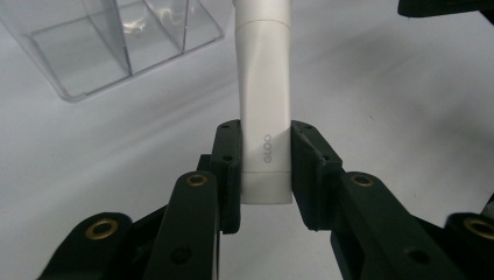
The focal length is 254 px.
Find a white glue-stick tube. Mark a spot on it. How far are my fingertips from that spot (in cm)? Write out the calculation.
Where the fingertips would meet: pixel (270, 145), depth ≈ 11.2 cm
White glue-stick tube: pixel (264, 105), depth ≈ 8.8 cm
Forward = object depth − fingertip depth = 8.8 − 11.2 = -2.4 cm
Right of the fingertips ≈ -0.4 cm
Down from the fingertips ≈ -1.4 cm
Total distance = √(forward² + right² + down²) = √((-2.4)² + (-0.4)² + (-1.4)²) = 2.8 cm
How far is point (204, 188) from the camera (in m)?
0.07
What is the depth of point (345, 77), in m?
0.23
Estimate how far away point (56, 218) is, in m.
0.14
